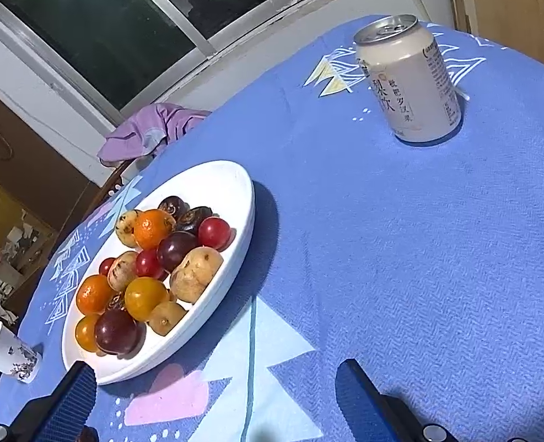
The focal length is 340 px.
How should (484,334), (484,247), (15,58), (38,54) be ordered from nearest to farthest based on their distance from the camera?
1. (484,334)
2. (484,247)
3. (15,58)
4. (38,54)

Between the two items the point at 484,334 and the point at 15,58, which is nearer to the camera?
the point at 484,334

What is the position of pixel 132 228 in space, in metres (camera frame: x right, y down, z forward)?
(-0.158, 0.006, 0.363)

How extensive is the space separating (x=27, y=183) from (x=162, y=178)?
3.265 feet

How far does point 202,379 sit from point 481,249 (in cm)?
19.6

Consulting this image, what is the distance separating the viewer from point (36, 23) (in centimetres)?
109.7

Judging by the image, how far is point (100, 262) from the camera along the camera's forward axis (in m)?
0.382

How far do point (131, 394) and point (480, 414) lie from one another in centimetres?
25.2

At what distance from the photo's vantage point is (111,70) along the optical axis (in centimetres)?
133.3

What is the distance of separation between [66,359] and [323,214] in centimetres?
27.2

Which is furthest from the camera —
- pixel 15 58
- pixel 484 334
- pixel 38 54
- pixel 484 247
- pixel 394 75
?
pixel 38 54

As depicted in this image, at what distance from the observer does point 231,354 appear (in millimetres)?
213

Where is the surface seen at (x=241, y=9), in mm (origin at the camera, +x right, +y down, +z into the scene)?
(-89, -905, 1234)

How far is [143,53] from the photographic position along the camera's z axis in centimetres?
131.3

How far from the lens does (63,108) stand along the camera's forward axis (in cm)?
124.2

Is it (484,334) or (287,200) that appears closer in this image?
(484,334)

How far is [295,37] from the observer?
121.4 centimetres

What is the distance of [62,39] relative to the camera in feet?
3.880

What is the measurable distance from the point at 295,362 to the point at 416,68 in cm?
20.7

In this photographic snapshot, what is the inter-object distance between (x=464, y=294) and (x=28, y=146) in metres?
1.585

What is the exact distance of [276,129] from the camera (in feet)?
1.323

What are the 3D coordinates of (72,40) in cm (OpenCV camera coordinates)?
(-85.2, -87.7, 120.1)

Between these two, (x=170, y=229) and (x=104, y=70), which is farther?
(x=104, y=70)
